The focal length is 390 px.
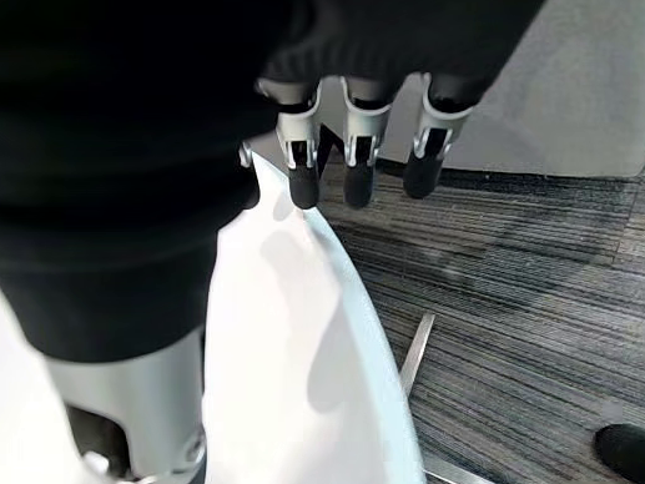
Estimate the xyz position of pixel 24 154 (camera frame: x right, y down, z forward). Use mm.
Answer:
(-33, -10, 42)

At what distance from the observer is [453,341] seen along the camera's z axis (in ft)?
2.22

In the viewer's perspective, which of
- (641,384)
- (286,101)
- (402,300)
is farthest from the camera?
(402,300)

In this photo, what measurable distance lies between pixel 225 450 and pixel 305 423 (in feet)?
0.17

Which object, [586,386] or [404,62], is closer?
[404,62]

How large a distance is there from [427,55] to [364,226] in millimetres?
795

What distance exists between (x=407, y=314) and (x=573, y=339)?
0.25m

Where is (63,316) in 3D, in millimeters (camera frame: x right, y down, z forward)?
(-36, 10, 51)

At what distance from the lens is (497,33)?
7.1 cm

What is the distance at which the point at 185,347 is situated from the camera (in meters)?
0.06

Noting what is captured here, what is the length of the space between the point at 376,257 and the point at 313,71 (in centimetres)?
76.3

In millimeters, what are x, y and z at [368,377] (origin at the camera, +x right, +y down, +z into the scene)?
(16, 47, 134)

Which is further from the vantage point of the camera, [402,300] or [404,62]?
[402,300]

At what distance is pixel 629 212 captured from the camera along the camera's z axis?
618 mm

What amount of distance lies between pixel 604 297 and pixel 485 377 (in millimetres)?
198

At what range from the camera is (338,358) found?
0.479 ft

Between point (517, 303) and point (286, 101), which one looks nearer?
point (286, 101)

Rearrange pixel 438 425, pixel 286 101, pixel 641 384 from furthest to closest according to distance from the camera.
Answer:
pixel 438 425, pixel 641 384, pixel 286 101

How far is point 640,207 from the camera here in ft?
2.01

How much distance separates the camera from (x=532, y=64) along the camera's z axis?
1.135 feet

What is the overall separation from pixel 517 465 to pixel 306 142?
622mm

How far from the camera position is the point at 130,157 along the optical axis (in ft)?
0.15

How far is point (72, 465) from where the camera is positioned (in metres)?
0.26
